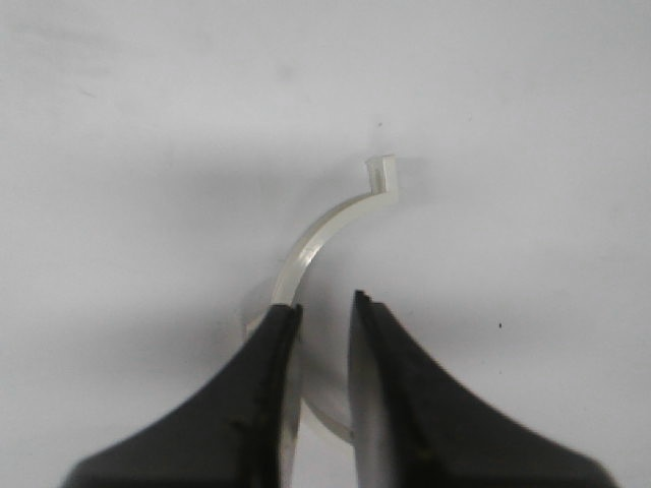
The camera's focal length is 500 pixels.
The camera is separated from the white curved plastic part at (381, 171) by 21.0 cm.
